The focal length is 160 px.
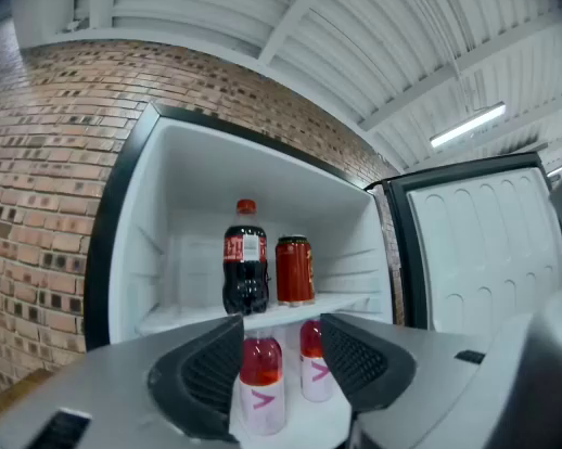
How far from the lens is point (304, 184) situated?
262mm

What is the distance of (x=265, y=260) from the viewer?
21.3 centimetres

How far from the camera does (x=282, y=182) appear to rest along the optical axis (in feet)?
0.83

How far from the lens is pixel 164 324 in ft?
0.39

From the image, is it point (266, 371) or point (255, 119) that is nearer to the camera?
point (266, 371)

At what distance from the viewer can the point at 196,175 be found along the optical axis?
216 millimetres

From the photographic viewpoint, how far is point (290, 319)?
18.0 centimetres

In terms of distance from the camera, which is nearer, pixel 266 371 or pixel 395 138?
pixel 266 371

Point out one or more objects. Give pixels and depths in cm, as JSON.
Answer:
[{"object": "pink bottle", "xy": [260, 379], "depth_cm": 16.1}]

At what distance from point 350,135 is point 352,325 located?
1.85 m

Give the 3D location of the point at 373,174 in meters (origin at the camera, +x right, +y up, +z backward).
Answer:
(0.959, 0.533, -1.553)

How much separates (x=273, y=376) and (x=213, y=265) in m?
0.22

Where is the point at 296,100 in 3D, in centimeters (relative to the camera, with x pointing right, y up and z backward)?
(12.3, 94.8, -109.2)

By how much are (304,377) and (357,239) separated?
293 mm

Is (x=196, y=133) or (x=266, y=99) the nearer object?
(x=196, y=133)

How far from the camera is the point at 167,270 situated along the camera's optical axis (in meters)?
0.25

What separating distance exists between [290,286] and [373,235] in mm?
194

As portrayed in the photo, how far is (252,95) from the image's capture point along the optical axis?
2.725ft
